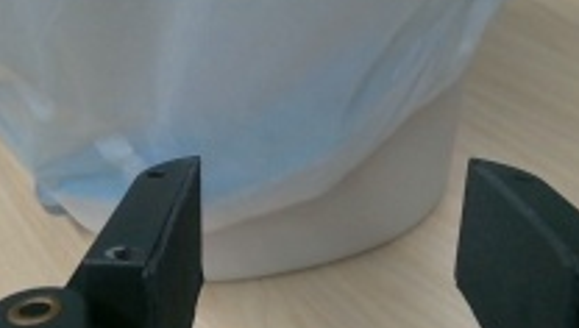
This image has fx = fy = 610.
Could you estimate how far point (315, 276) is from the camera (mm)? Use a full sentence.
The depth of point (315, 276) is 289 millimeters.

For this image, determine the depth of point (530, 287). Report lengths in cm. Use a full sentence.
Point (530, 287) is at a depth of 8.1 centimeters.

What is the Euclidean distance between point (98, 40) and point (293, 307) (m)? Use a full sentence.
Taking depth into account, point (98, 40) and point (293, 307) are 0.166 meters apart.

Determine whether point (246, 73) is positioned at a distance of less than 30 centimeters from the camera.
yes

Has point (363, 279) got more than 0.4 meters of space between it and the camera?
no

